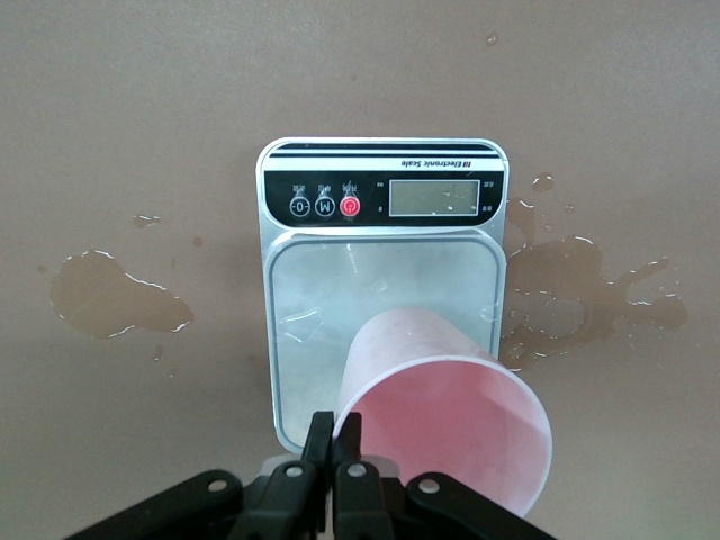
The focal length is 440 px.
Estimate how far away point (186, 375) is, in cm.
30.1
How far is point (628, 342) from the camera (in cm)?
33.0
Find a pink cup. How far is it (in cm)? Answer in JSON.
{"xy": [441, 405], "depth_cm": 22.4}
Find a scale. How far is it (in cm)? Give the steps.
Position in the image: (376, 225)
Edges: (266, 297), (503, 282)
Span in pixels = √((503 − 266)² + (297 − 282)²) = 237 px
Real span ≈ 14.1 cm
Depth = focal length × real span / span in pixels = 440 × 14.1 / 237 = 26.2 cm
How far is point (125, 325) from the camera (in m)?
0.286
